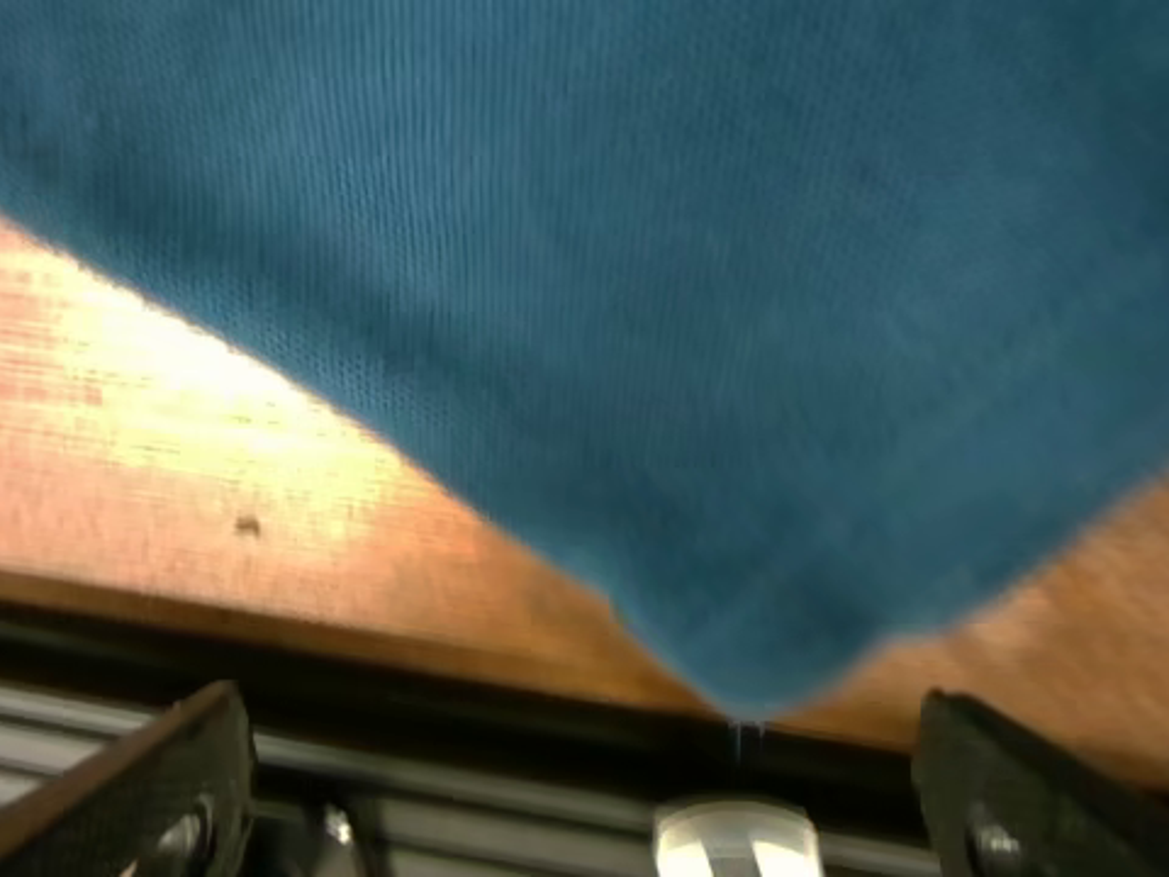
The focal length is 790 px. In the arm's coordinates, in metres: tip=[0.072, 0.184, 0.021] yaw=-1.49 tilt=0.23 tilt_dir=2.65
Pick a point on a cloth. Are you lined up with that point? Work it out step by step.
Cloth: pixel (790, 281)
Going straight down, the gripper lands at: (625, 565)
Gap right in the picture ~ 0.018 m
Gap up in the picture ~ 0.045 m
Picture right, in the arm's axes = (cos(yaw), sin(yaw)) = (cos(-1.49), sin(-1.49)) = (0.081, -0.997)
Picture up, in the arm's axes = (-sin(yaw), cos(yaw)) = (0.997, 0.081)
Move = gap right * picture right + gap up * picture up = 0.018 * (0.081, -0.997) + 0.045 * (0.997, 0.081) = (0.046, -0.014) m
Goal = tip + move = (0.072, 0.184) + (0.046, -0.014) = (0.118, 0.170) m
Distance to move = sqrt(0.046**2 + (-0.014)**2) = 0.048 m
Lined up (within 0.02 m)? 0.048 >= 0.02, so no
